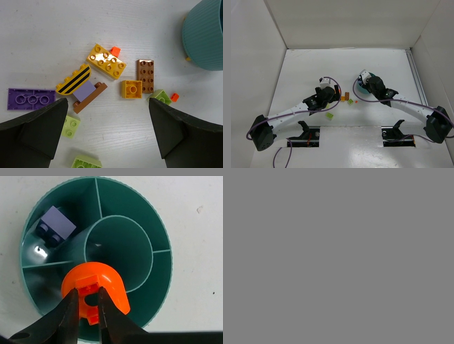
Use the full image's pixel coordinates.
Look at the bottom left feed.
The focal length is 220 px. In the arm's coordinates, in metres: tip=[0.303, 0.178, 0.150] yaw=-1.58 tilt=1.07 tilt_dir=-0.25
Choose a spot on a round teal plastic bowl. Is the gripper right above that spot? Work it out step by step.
Round teal plastic bowl: pixel (131, 197)
Where the gripper would land: (88, 293)
Offset right in the picture ≈ 0.060 m
Offset up in the picture ≈ 0.096 m
Picture right, in the arm's axes = (cos(yaw), sin(yaw)) = (cos(-1.58), sin(-1.58)) = (-0.009, -1.000)
Picture up, in the arm's axes = (-sin(yaw), cos(yaw)) = (1.000, -0.009)
Move = offset right × picture right + offset up × picture up = 0.060 × (-0.009, -1.000) + 0.096 × (1.000, -0.009) = (0.095, -0.061) m
New position = tip + move = (0.303, 0.178) + (0.095, -0.061) = (0.398, 0.117) m
Length of the move = √(0.095² + (-0.061)²) = 0.113 m
Lined up (within 0.02 m)? 0.113 ≥ 0.02, so no
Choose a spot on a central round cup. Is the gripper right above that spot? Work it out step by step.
Central round cup: pixel (117, 241)
Where the gripper would land: (88, 293)
Offset right in the picture ≈ 0.048 m
Offset up in the picture ≈ 0.050 m
Picture right, in the arm's axes = (cos(yaw), sin(yaw)) = (cos(-1.58), sin(-1.58)) = (-0.009, -1.000)
Picture up, in the arm's axes = (-sin(yaw), cos(yaw)) = (1.000, -0.009)
Move = offset right × picture right + offset up × picture up = 0.048 × (-0.009, -1.000) + 0.050 × (1.000, -0.009) = (0.050, -0.048) m
New position = tip + move = (0.303, 0.178) + (0.050, -0.048) = (0.353, 0.130) m
Length of the move = √(0.050² + (-0.048)²) = 0.069 m
Lined up (within 0.02 m)? 0.069 ≥ 0.02, so no
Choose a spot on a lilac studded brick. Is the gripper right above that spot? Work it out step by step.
Lilac studded brick: pixel (56, 225)
Where the gripper would land: (88, 293)
Offset right in the picture ≈ -0.009 m
Offset up in the picture ≈ 0.067 m
Picture right, in the arm's axes = (cos(yaw), sin(yaw)) = (cos(-1.58), sin(-1.58)) = (-0.009, -1.000)
Picture up, in the arm's axes = (-sin(yaw), cos(yaw)) = (1.000, -0.009)
Move = offset right × picture right + offset up × picture up = -0.009 × (-0.009, -1.000) + 0.067 × (1.000, -0.009) = (0.067, 0.008) m
New position = tip + move = (0.303, 0.178) + (0.067, 0.008) = (0.370, 0.186) m
Length of the move = √(0.067² + 0.008²) = 0.067 m
Lined up (within 0.02 m)? 0.067 ≥ 0.02, so no
